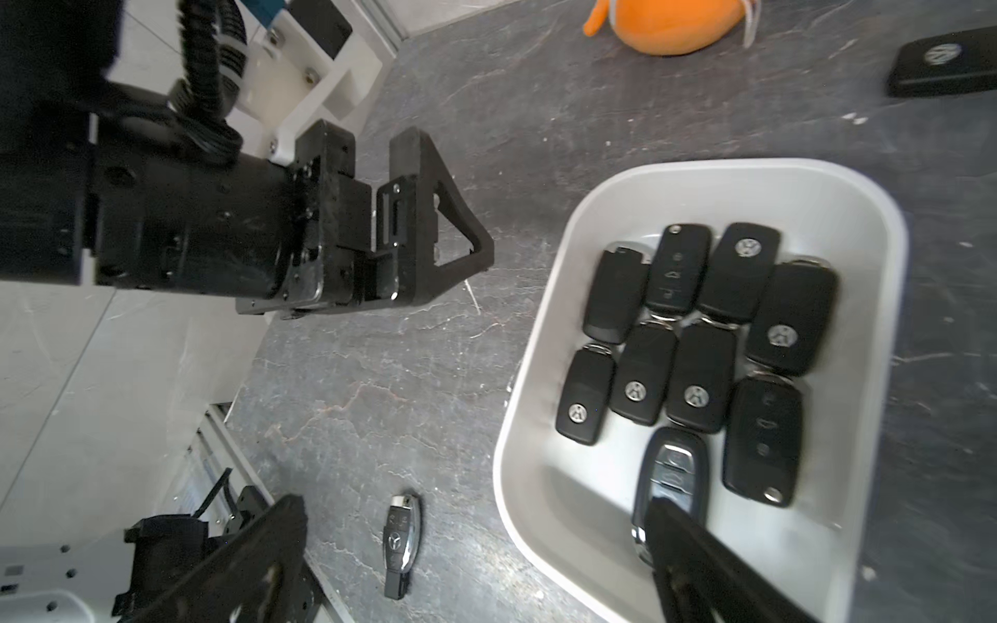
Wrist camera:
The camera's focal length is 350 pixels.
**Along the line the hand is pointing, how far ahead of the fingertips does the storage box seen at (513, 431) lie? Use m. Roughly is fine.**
0.11 meters along the approach axis.

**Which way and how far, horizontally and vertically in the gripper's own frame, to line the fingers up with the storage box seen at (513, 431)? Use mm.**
It's 21 millimeters right and 82 millimeters down.

